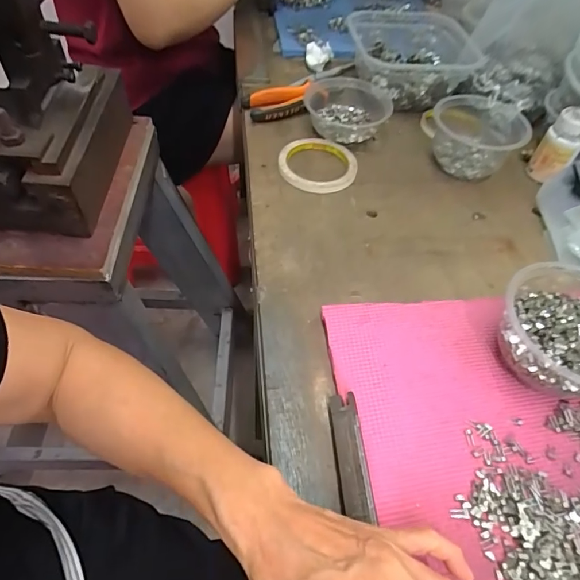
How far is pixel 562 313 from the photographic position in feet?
1.188

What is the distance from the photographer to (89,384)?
304mm

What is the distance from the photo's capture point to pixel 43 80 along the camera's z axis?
45.3 cm

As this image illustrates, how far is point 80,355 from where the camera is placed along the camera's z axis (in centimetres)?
32.4

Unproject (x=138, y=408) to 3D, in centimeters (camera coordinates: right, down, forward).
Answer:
(-10.4, 8.1, 29.6)

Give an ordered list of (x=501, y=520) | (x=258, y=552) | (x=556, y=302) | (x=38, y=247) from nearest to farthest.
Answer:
1. (x=258, y=552)
2. (x=501, y=520)
3. (x=556, y=302)
4. (x=38, y=247)

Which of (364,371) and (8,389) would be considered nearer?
(8,389)

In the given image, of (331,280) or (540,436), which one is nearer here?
(540,436)

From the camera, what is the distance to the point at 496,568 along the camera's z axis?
28.3cm

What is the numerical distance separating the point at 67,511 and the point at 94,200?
33.1 centimetres

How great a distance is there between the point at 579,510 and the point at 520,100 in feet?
1.728

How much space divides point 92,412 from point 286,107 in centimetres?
46.0

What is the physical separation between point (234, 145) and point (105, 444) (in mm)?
710

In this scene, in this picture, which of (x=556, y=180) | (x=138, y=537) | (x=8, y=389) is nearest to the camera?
(x=8, y=389)

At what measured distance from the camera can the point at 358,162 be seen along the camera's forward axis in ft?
1.787

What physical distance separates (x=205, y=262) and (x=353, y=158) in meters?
0.415

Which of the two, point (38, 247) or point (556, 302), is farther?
point (38, 247)

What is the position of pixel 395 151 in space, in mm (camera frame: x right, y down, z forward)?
(142, -185, 577)

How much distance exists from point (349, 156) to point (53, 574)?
1.720 ft

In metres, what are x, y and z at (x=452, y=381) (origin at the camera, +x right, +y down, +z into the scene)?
(0.139, 0.077, 0.367)

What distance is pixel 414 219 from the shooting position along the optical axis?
0.502 meters

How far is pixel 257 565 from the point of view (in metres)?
0.236

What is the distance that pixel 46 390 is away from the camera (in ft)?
0.988
